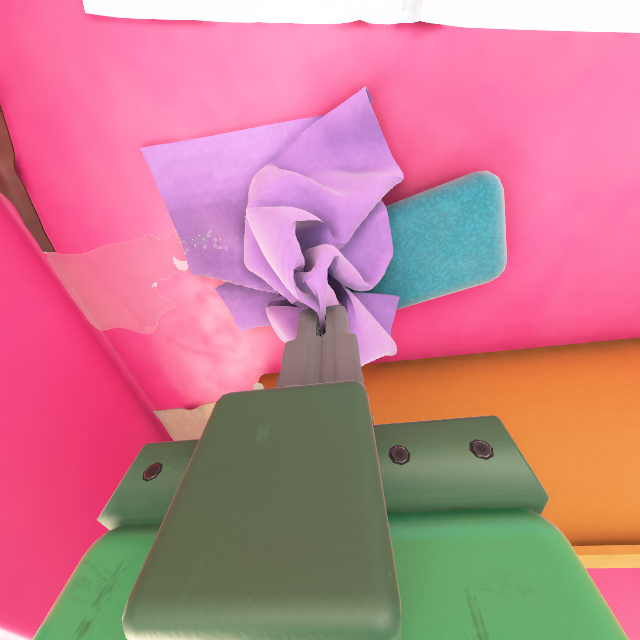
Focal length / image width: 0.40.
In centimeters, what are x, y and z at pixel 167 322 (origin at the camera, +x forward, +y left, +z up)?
(30.0, 16.6, -0.3)

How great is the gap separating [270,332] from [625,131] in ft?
1.076

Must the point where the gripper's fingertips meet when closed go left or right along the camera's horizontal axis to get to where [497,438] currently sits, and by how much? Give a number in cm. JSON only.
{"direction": "right", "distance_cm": 3.7}

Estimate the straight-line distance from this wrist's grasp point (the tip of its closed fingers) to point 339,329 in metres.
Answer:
0.030

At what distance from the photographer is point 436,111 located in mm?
197

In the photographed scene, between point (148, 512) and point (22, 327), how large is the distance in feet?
0.946

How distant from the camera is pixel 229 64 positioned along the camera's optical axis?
0.616 ft

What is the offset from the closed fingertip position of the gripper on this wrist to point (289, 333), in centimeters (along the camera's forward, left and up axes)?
(5.0, 2.6, -0.6)

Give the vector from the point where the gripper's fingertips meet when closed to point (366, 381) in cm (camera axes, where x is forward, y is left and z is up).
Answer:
(13.7, -4.6, -6.1)

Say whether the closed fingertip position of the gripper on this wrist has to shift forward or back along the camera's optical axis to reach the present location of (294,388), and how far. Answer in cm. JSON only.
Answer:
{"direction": "back", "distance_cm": 10.2}

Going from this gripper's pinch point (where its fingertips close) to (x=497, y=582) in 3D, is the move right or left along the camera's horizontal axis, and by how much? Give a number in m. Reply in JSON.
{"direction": "right", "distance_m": 0.024}

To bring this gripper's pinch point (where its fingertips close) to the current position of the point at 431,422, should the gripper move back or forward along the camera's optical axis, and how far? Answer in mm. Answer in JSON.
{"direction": "back", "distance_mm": 89}

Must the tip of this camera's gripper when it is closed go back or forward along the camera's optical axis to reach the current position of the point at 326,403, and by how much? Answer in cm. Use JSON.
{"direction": "back", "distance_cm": 10.7}

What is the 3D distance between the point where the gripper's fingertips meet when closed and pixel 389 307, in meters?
0.100

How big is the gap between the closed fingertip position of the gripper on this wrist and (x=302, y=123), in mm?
155

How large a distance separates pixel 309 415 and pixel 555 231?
290 millimetres

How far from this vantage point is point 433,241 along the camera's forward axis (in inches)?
8.25

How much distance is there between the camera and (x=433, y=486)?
5.6 centimetres

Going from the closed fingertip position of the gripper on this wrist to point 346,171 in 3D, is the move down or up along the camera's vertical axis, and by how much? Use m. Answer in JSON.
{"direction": "up", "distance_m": 0.117}

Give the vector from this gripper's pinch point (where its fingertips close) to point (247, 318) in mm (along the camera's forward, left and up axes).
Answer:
(125, 77, 6)
